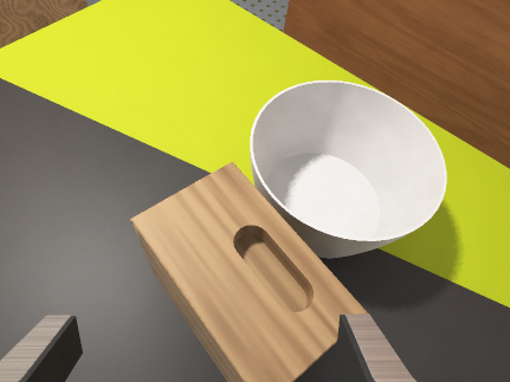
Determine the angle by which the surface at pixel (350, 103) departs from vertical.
Approx. 10 deg.
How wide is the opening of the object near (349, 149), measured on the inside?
Approx. 11.0 cm.
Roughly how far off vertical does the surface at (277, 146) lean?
Approx. 16 deg.
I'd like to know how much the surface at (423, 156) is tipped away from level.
Approx. 80 deg.
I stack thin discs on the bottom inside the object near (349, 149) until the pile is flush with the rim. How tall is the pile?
Approx. 5.6 cm.
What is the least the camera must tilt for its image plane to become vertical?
Approx. 57 deg.
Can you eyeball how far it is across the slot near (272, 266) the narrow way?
Approx. 1.6 cm.
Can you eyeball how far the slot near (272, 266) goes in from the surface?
Approx. 1.1 cm.
